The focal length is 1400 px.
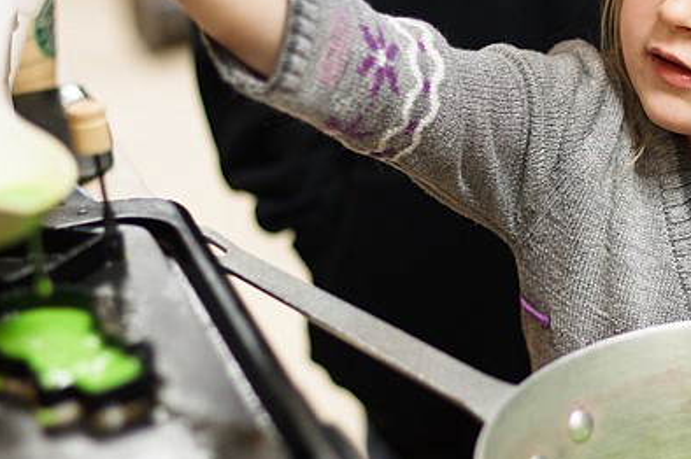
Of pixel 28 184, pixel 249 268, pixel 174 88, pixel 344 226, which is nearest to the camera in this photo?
pixel 28 184

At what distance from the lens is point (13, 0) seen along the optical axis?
0.68m

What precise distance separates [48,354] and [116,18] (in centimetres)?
292

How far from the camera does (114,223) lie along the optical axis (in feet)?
2.66

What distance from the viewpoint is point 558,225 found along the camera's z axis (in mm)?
1016

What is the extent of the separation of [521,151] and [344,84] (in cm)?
21

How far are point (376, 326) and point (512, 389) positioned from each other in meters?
0.10

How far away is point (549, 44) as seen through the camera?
1.31m

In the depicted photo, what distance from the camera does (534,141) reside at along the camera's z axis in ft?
3.26

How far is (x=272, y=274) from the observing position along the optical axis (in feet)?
2.68

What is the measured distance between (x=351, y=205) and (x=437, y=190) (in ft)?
1.61

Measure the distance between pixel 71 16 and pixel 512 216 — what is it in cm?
268

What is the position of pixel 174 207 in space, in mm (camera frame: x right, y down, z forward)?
(-101, -13, 835)

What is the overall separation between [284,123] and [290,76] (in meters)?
0.68

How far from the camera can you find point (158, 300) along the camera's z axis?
2.45ft

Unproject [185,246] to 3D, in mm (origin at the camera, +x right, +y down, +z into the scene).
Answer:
(-92, 9, 804)

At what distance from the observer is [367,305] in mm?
1477

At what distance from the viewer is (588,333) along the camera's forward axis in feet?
3.29

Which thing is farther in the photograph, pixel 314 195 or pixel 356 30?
pixel 314 195

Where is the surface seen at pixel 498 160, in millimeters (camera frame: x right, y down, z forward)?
(109, -49, 985)

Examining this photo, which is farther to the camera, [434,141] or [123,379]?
[434,141]

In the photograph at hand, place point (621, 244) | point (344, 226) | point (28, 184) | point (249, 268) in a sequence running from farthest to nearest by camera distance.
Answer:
point (344, 226)
point (621, 244)
point (249, 268)
point (28, 184)

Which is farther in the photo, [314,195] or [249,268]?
[314,195]
